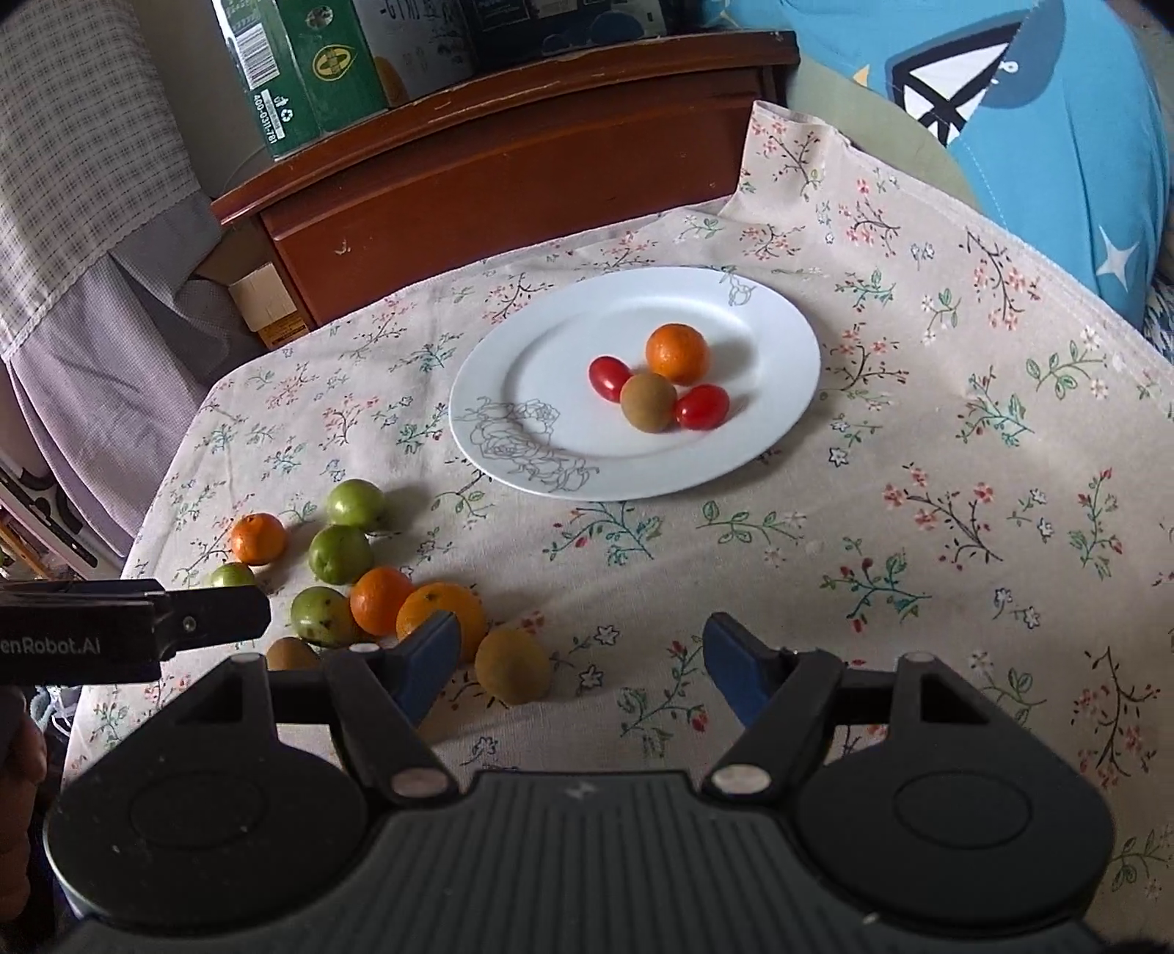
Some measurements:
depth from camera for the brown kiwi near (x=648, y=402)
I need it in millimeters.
From where the picture was taken, the brown kiwi near (x=648, y=402) is about 252mm away.
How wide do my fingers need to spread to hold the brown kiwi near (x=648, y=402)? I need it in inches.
The brown kiwi near (x=648, y=402) measures 1.1in across.
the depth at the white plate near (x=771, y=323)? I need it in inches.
The camera sees the white plate near (x=771, y=323) at a depth of 11.4in.
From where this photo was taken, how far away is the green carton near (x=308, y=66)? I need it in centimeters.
The depth of the green carton near (x=308, y=66) is 27.6cm.
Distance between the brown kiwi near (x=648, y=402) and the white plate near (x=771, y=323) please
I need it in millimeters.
Going straight from the brown kiwi near (x=648, y=402) to the white plate near (x=771, y=323) covers 102mm.
